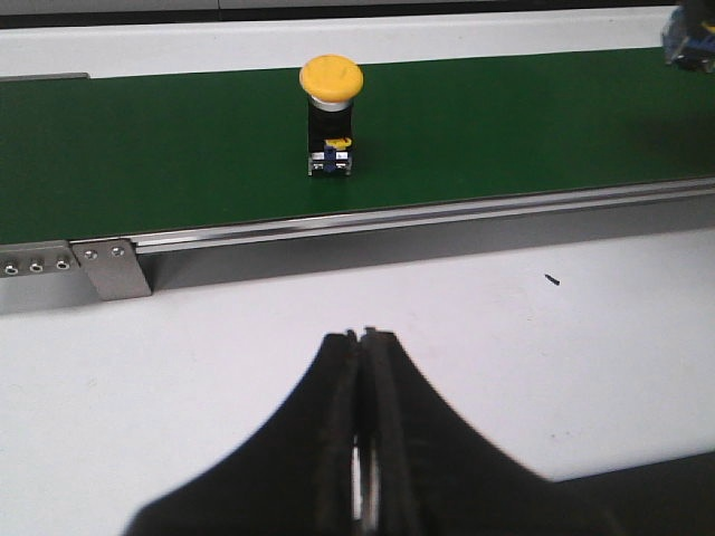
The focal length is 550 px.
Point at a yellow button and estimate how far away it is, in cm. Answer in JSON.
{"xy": [331, 77], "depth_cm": 32.1}
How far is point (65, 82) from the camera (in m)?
0.410
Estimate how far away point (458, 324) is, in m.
0.400
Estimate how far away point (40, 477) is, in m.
0.320
